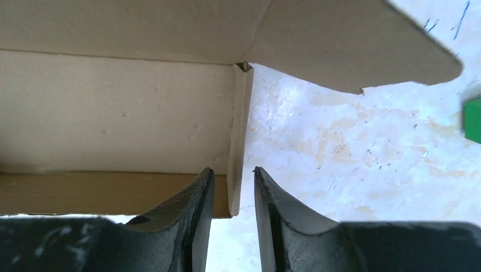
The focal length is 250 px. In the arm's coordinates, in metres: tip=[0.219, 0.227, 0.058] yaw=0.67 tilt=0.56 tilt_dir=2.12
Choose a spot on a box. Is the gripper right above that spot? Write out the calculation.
Box: at (127, 72)
Spot straight below the gripper: (231, 153)
Error right in the image ≈ -0.071 m
Error up in the image ≈ 0.056 m
Image right, in the arm's axes = (cos(yaw), sin(yaw)) = (cos(0.67), sin(0.67)) = (0.784, 0.621)
Image up, in the arm's axes = (-sin(yaw), cos(yaw)) = (-0.621, 0.784)
Move = error right × image right + error up × image up = -0.071 × (0.784, 0.621) + 0.056 × (-0.621, 0.784) = (-0.090, 0.000) m
New position = tip + move = (0.219, 0.227) + (-0.090, 0.000) = (0.129, 0.227) m
Distance to move = √((-0.090)² + 0.000²) = 0.090 m
Lined up (within 0.02 m)? 0.090 ≥ 0.02, so no
